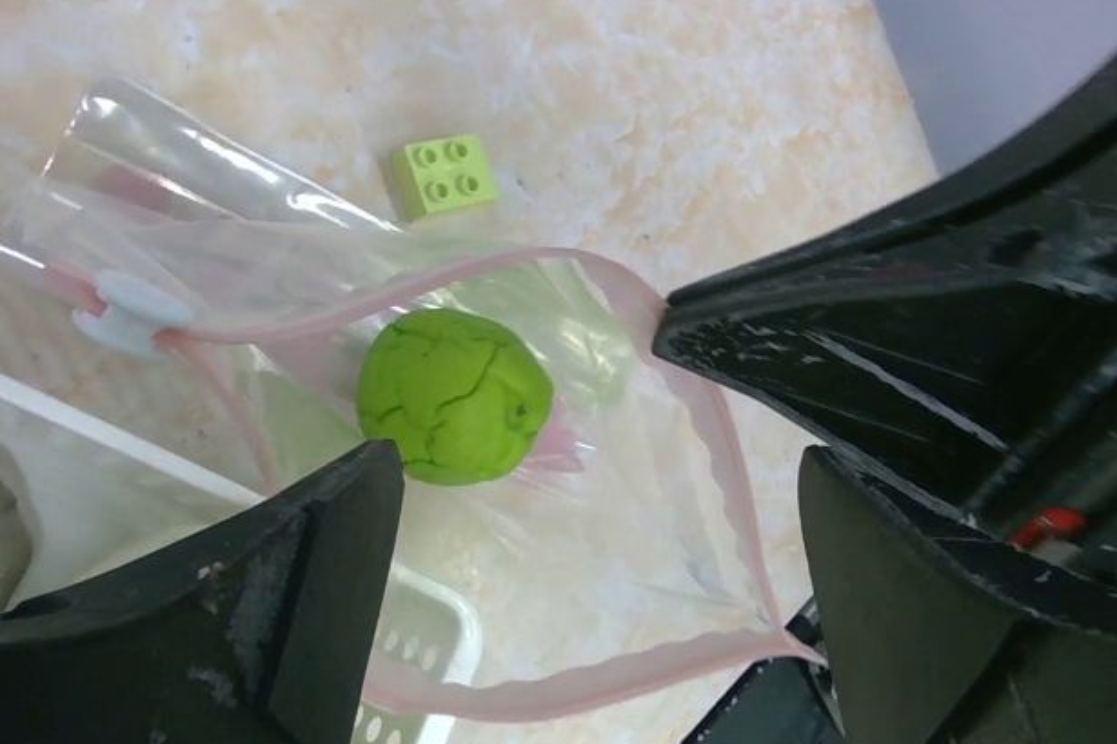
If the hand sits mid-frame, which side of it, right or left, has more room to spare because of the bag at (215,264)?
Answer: right
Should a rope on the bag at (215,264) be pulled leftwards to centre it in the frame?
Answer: no
